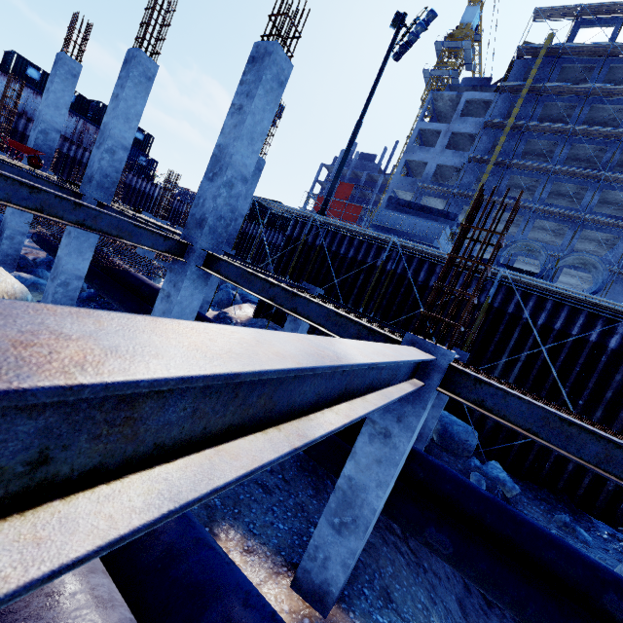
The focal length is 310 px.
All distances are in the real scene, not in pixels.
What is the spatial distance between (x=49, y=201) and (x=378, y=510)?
20.1 feet

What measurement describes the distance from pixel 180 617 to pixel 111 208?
919 cm

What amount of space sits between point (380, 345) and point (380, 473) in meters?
2.33

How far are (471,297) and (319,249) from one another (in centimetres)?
1265

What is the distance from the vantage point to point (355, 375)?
6.38ft

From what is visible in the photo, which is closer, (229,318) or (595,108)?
(229,318)

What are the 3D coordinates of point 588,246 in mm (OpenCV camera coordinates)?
(30200, -7059, 33969)

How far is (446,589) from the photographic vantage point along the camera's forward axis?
6.52 metres

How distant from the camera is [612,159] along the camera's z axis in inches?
1104

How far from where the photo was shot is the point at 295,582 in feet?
14.4

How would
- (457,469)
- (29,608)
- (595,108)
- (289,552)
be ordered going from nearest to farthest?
(29,608) < (289,552) < (457,469) < (595,108)

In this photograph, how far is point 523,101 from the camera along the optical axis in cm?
3362

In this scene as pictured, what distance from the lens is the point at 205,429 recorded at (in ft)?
3.11

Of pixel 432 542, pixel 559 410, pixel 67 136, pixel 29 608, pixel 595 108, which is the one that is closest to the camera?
pixel 29 608

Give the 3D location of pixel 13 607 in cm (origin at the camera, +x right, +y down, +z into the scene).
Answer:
(-155, 154, 162)

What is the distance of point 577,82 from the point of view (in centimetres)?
3400

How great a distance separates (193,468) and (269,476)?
6.41 m

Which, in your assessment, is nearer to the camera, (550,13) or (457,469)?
(457,469)

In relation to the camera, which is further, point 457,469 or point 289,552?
point 457,469

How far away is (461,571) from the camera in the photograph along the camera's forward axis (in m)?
5.16

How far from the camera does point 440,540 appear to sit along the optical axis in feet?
17.5

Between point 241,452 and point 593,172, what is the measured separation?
40183 mm

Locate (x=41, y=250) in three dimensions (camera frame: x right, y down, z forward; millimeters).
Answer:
(-15542, -3500, 17922)
